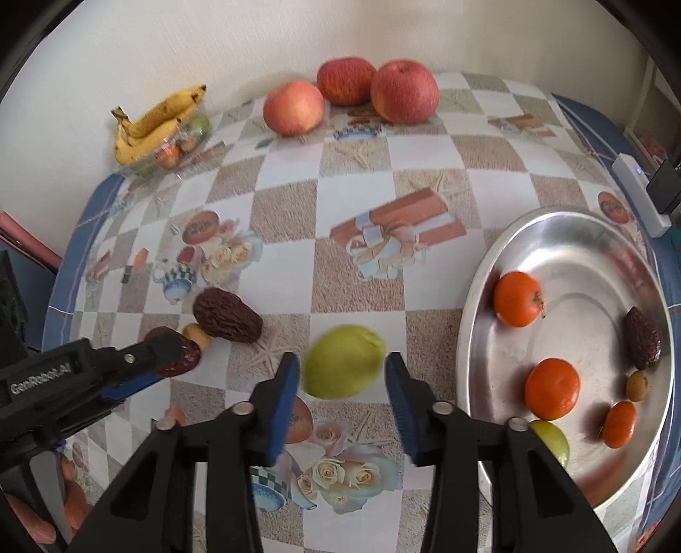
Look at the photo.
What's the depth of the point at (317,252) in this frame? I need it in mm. Approx. 201 millimeters
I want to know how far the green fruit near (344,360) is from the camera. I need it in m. Approx. 0.128 meters
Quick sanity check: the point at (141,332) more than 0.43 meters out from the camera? No
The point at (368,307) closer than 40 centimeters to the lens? Yes
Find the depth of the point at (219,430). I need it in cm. Approx. 6.3 centimeters
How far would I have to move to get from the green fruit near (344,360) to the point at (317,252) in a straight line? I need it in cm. Approx. 10.0 centimeters
